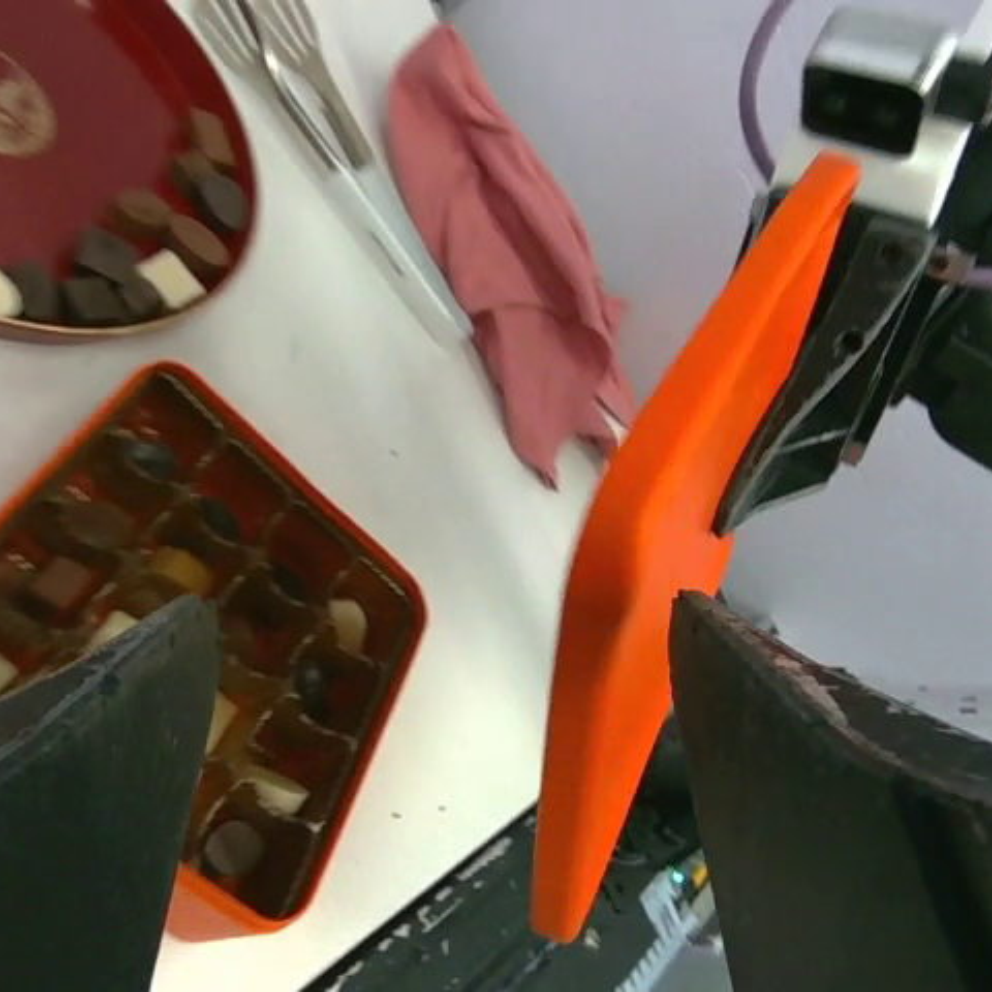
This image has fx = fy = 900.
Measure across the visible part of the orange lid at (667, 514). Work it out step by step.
Real size ≈ 17.8 cm
Edge pixels: (537, 841), (803, 177)
Size in the image = √((803 - 537)² + (841 - 177)²) = 715 px
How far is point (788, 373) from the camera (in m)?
0.308
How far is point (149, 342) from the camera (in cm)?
46.5
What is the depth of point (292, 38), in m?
0.639
